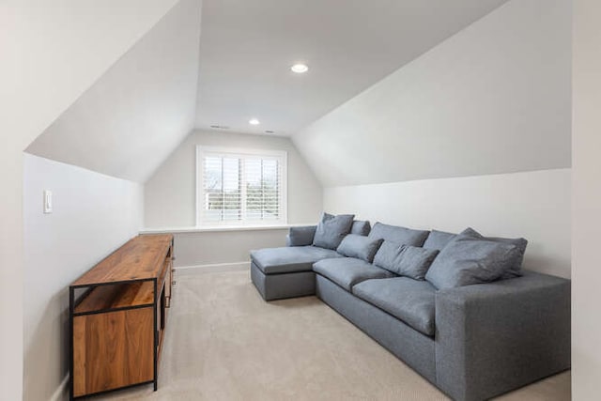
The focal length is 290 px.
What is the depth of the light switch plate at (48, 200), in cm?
160.9
